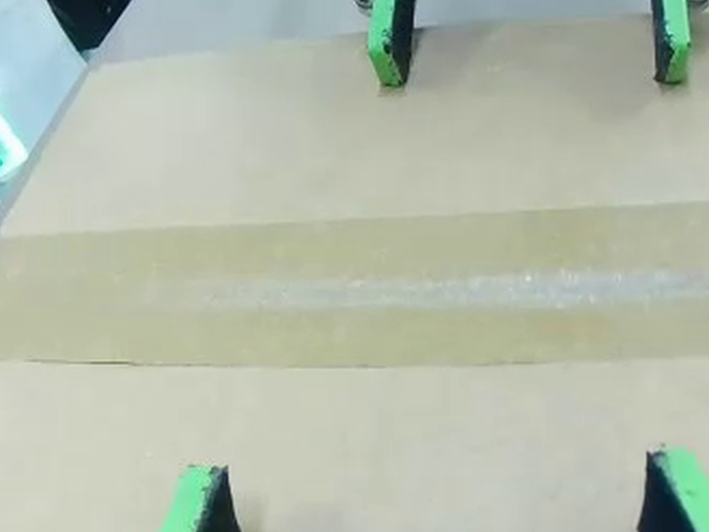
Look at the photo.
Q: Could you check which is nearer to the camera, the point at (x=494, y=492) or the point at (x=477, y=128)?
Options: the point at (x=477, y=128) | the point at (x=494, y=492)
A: the point at (x=494, y=492)
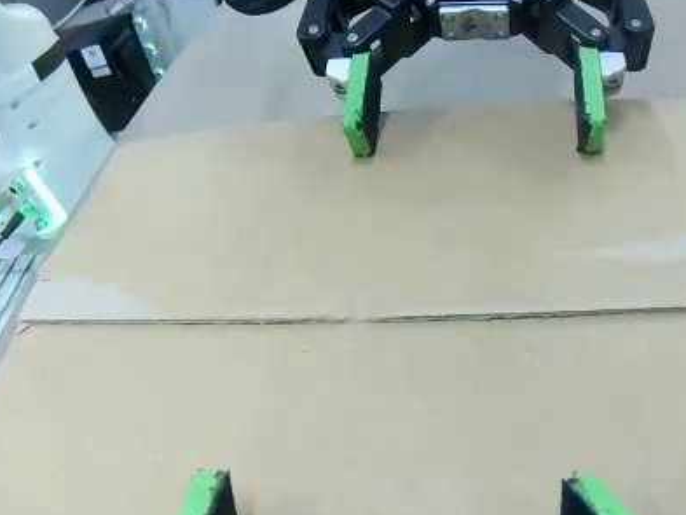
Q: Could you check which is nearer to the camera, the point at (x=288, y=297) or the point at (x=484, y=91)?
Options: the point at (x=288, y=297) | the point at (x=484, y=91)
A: the point at (x=288, y=297)
